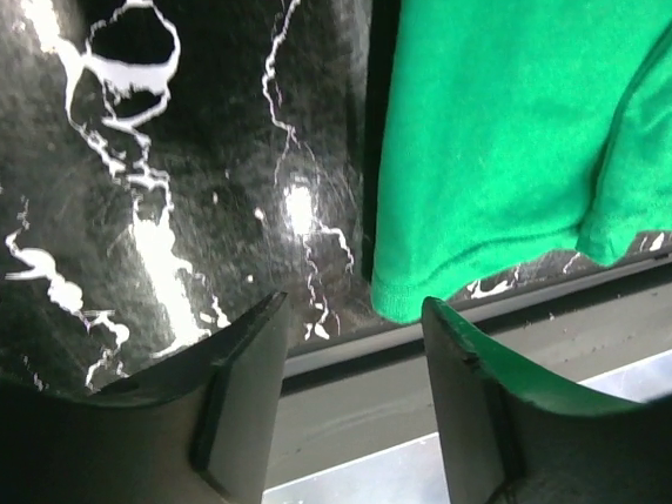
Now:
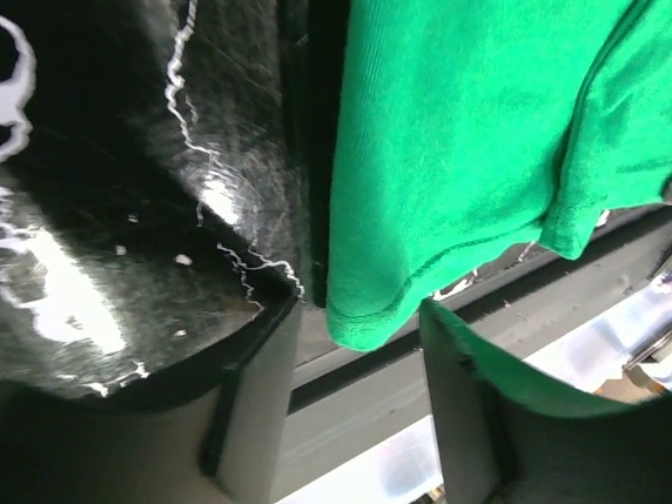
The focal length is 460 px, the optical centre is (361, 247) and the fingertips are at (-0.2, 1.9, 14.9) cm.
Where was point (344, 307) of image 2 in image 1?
[385, 276]
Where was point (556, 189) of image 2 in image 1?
[591, 198]
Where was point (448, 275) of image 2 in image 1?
[485, 268]
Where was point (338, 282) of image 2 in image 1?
[381, 252]
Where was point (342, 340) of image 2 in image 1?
[382, 308]
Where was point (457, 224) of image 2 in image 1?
[494, 220]
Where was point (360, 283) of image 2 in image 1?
[398, 254]
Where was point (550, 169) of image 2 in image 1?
[587, 180]
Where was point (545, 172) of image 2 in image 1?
[582, 181]
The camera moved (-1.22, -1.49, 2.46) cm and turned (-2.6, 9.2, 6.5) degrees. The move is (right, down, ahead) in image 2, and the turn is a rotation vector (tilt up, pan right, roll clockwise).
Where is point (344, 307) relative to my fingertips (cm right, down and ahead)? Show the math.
Match in image 1: (385, 276)
Lens distortion: small
Without the rotation = (385, 276) rotated by (2.6, -9.2, -6.5) degrees = (313, 256)
Disparity in y = 256 − 307 = -51 px
Pixels from centre = 256 − 247 = 9 px
Depth = (focal length × move down − pixels from centre × move ahead) ÷ disparity = (460 × (-1.49) − 9 × 2.46) ÷ (-51) = (-685.4 − 22.14) ÷ (-51) = -707.54 ÷ (-51) = 13.9 cm
Right of the camera = (x − centre x) × depth ÷ focal length = (344 − 361) × 13.9 ÷ 460 = -0.5 cm
Down from the camera = (y − centre y) × depth ÷ focal length = (307 − 247) × 13.9 ÷ 460 = 1.8 cm
Offset = (right, down, depth) − fingertips = (-0.5, 1.8, 13.9) − (-0.2, 1.9, 14.9) = (-0.3, -0.1, -1.0) cm
Would the fingertips close on that exact spot? yes
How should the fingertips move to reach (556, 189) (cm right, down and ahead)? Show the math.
Match in image 1: (591, 198)
Lens distortion: small
Without the rotation = (591, 198) rotated by (2.6, -9.2, -6.5) degrees = (499, 160)
Disparity in x = 499 − 556 = -57 px
Pixels from centre = 499 − 361 = 138 px
Depth = (focal length × move right − pixels from centre × move ahead) ÷ disparity = (460 × (-1.22) − 138 × 2.46) ÷ (-57) = (-561.2 − 339.48) ÷ (-57) = -900.68 ÷ (-57) = 15.8 cm
Right of the camera = (x − centre x) × depth ÷ focal length = (556 − 361) × 15.8 ÷ 460 = 6.7 cm
Down from the camera = (y − centre y) × depth ÷ focal length = (189 − 247) × 15.8 ÷ 460 = -2.0 cm
Offset = (right, down, depth) − fingertips = (6.7, -2.0, 15.8) − (-0.2, 1.9, 14.9) = (6.9, -3.9, 0.9) cm
Would the fingertips close on that exact spot? no
